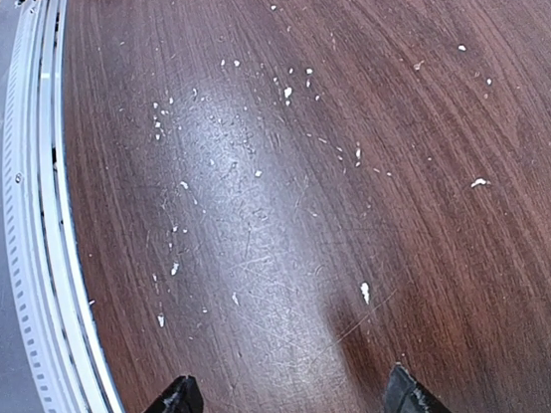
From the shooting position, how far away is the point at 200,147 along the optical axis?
0.182 metres

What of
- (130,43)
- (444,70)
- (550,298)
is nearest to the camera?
(550,298)

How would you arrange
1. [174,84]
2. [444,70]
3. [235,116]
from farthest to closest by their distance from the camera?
[174,84], [235,116], [444,70]

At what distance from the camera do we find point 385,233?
5.47 inches

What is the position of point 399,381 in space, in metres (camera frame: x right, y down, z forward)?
(0.035, 0.050, 0.084)

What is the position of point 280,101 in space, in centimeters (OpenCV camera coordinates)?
(0.3, -5.4, 16.6)

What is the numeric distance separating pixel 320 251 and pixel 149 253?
0.336ft

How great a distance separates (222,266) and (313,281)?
4.8 cm

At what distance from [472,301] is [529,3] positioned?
6.11 inches

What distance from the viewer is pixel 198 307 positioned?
17.1 cm

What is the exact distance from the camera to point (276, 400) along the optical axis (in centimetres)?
14.8

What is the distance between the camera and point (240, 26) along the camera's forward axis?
184 mm

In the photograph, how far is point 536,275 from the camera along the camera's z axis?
0.110 meters

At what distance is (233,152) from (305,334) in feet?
0.320

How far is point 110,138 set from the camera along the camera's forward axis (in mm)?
216

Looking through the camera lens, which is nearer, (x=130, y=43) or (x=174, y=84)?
(x=174, y=84)

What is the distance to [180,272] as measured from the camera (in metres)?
0.178

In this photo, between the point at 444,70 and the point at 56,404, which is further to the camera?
the point at 56,404

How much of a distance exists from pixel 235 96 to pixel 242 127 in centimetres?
2.0

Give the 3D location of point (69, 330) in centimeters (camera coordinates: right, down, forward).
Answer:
(-16.1, 9.5, 21.5)

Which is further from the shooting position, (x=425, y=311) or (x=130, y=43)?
(x=130, y=43)

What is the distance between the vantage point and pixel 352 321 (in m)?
0.140

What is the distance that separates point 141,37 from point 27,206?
184 mm
